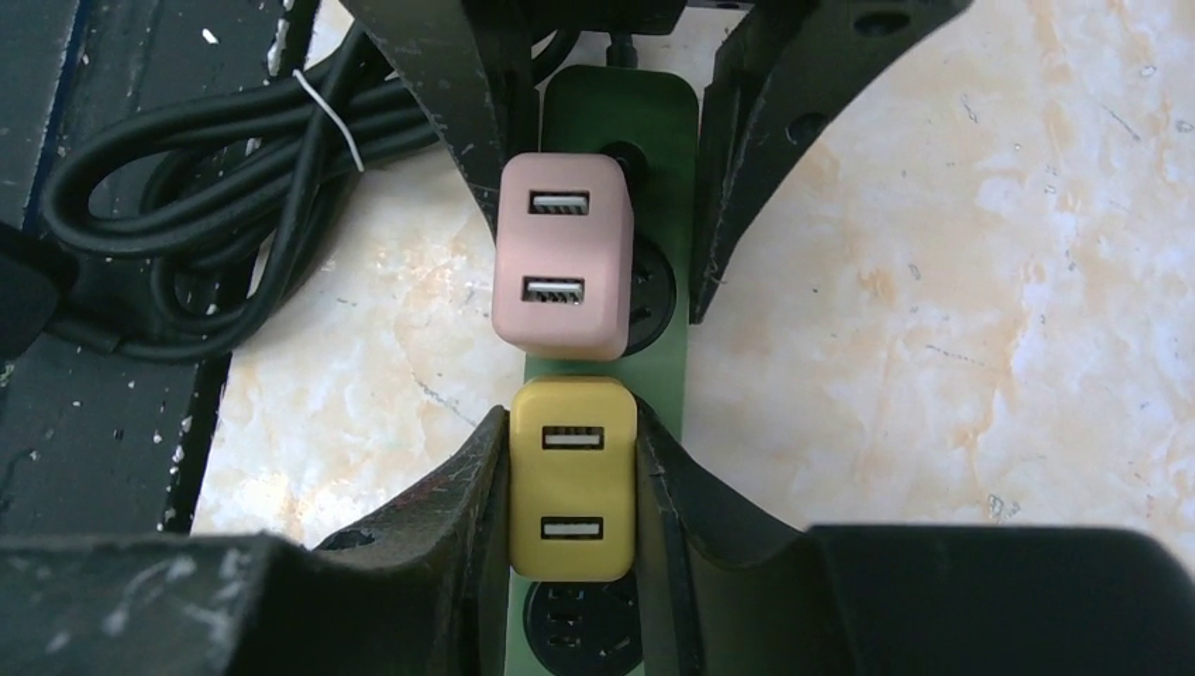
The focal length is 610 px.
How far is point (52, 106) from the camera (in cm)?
19.4
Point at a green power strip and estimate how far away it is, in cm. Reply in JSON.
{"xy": [608, 104], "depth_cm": 17.1}
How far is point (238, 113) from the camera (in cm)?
17.6
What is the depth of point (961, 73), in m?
0.216
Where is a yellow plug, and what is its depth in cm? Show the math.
Location: (574, 411)
Endpoints: (571, 581), (574, 377)
Apparent span = sqrt((574 - 571)^2 + (581 - 377)^2) = 204 px
Actual span: about 4.0 cm
Depth = focal length * actual span / apparent span = 610 * 4.0 / 204 = 12.0 cm
